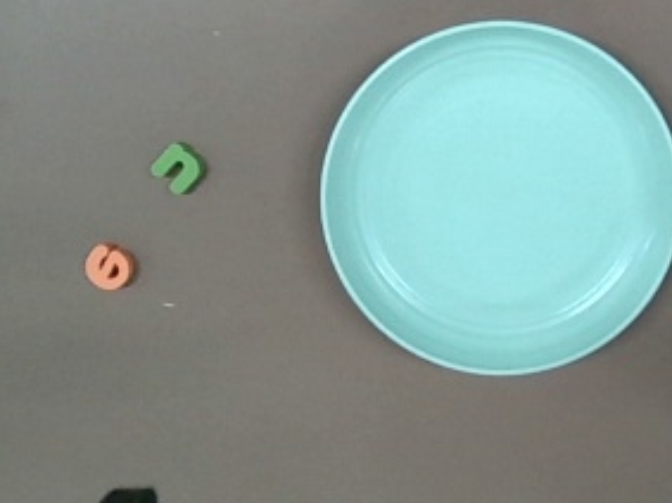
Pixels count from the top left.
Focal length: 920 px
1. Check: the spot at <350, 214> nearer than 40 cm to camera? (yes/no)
No
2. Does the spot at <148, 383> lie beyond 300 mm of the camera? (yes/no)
Yes
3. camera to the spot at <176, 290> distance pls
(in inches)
22
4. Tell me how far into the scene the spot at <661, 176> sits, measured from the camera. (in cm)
48
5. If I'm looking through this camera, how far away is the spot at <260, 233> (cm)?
55
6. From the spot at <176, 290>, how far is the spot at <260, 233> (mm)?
62
